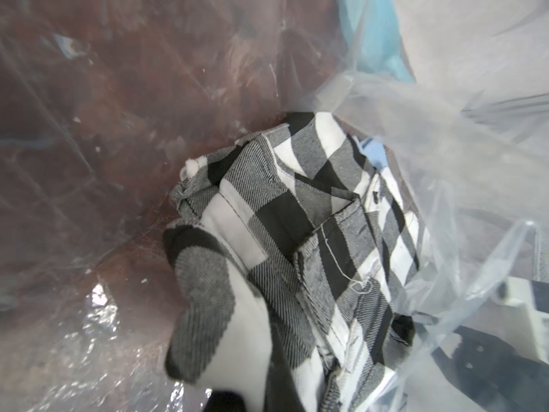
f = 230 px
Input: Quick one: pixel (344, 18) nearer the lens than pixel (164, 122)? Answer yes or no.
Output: no
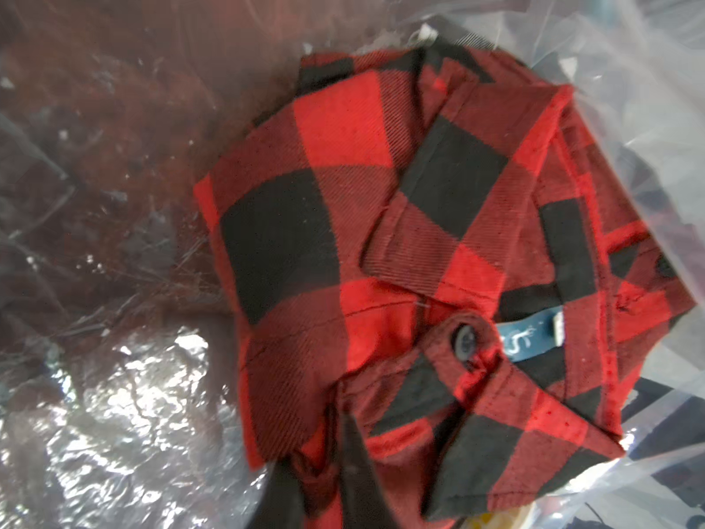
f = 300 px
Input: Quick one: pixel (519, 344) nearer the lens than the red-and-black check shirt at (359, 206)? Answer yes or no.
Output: no
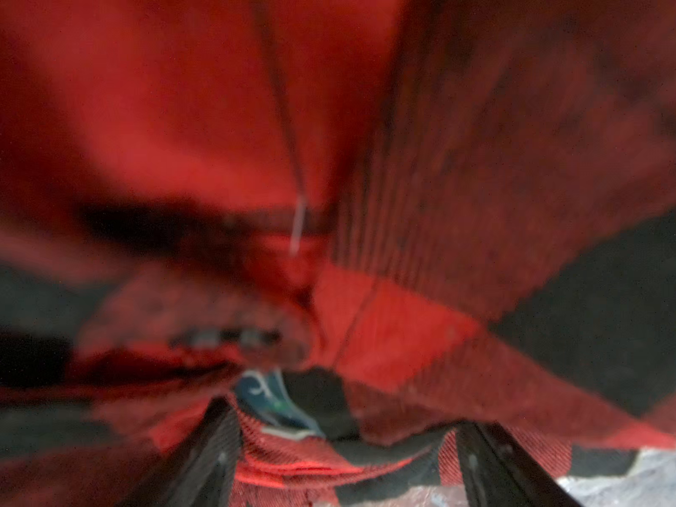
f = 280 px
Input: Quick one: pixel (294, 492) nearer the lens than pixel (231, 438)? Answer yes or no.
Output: no
